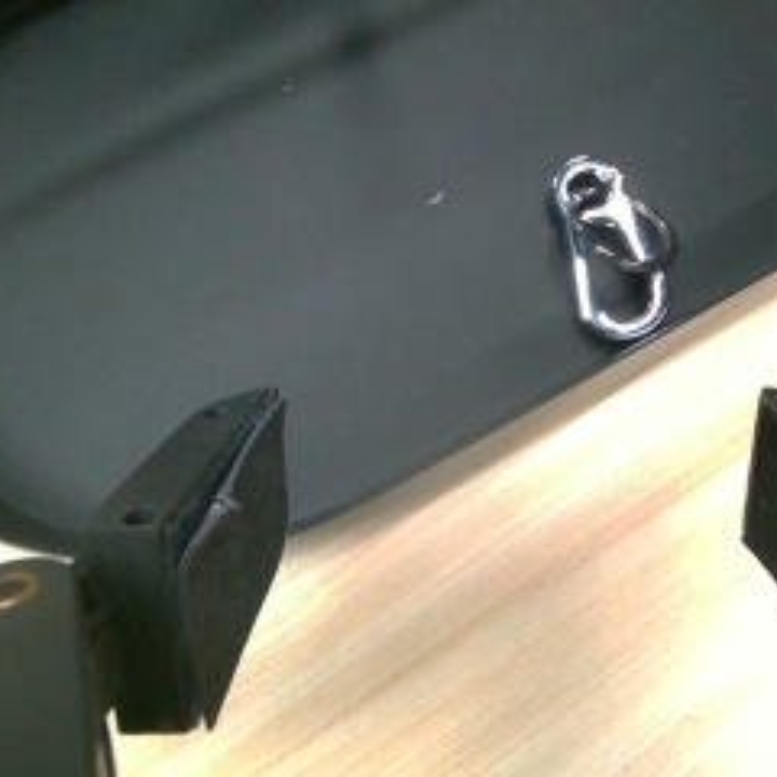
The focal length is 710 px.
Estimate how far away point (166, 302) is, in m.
0.17
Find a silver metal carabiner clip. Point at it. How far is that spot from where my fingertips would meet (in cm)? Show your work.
Where the fingertips would meet: at (510, 435), depth ≈ 11.4 cm
Silver metal carabiner clip: at (613, 228), depth ≈ 18.4 cm
Forward = object depth - fingertip depth = 18.4 - 11.4 = 7.0 cm
Right of the fingertips ≈ 3.3 cm
Down from the fingertips ≈ -5.0 cm
Total distance = √(forward² + right² + down²) = √(7.0² + 3.3² + (-5.0)²) = 9.2 cm
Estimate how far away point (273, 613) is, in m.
0.16
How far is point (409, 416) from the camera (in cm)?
17.0
